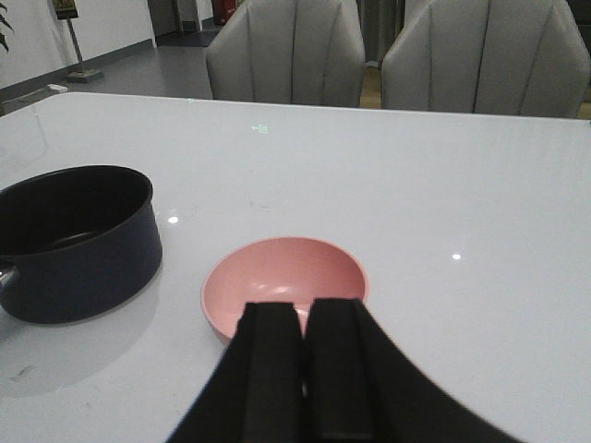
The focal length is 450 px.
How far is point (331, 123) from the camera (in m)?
0.85
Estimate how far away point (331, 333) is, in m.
0.09
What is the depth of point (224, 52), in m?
1.32
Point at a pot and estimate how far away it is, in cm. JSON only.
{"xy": [80, 246], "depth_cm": 38.2}
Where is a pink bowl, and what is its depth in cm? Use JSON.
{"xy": [296, 269], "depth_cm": 42.5}
